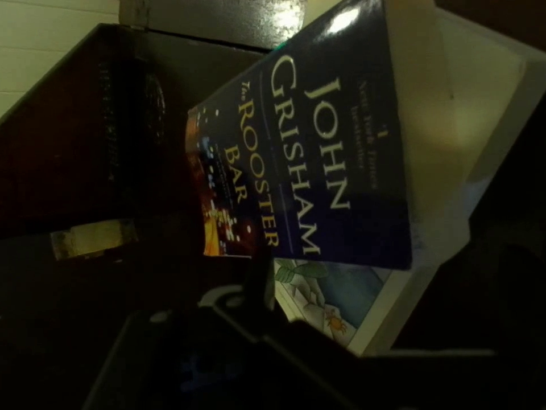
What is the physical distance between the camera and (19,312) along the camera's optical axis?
9.91 inches

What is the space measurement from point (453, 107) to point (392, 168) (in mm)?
37

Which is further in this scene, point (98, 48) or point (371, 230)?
point (98, 48)

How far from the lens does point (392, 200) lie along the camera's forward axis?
5.89 inches

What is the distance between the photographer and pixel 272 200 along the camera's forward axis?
0.22 meters

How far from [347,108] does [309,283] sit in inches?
4.94

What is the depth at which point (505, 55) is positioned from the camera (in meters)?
0.14

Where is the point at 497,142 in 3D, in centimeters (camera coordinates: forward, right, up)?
(15.0, 8.4, 2.4)

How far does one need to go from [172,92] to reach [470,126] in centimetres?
35.6

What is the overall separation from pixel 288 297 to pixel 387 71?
173 millimetres

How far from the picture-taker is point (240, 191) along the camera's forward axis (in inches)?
9.83

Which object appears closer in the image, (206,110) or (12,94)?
(206,110)

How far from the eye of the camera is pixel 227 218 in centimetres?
27.2

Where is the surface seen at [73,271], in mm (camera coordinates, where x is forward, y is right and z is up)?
(269, -122, -41)

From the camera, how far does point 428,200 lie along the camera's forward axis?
0.15 meters

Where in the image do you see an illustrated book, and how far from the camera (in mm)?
(350, 290), 220 mm

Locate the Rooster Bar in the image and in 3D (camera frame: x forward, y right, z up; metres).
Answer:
(307, 154), at (0.188, 0.016, 0.023)

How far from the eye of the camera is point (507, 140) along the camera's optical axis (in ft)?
0.51

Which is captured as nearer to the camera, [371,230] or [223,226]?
[371,230]
